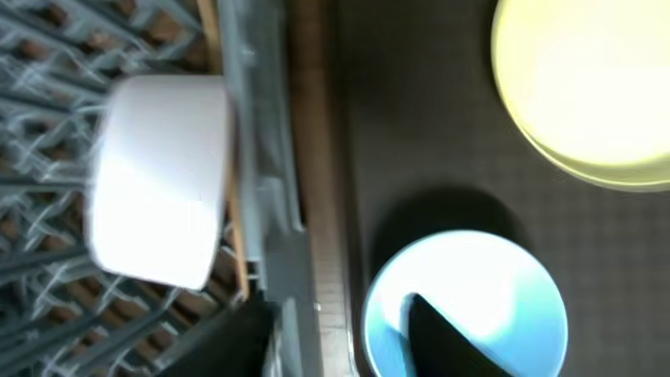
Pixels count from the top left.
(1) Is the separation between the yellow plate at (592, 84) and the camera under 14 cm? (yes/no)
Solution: no
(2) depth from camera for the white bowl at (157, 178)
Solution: ~14.5 cm
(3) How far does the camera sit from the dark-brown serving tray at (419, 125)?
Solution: ~24.7 cm
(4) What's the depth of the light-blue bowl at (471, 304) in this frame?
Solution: ~24.4 cm
